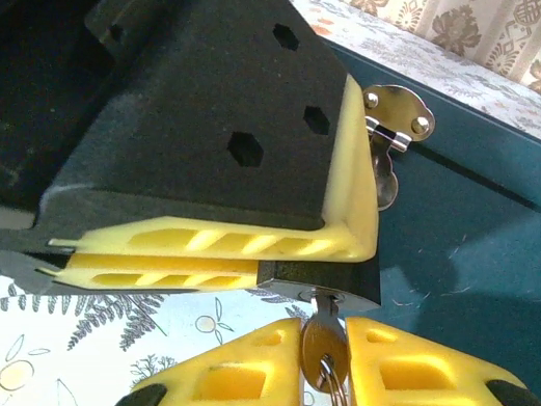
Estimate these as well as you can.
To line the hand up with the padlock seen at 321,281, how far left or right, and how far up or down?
0.001 m to the left and 0.015 m up.
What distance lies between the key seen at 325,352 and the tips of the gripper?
0.012 m.
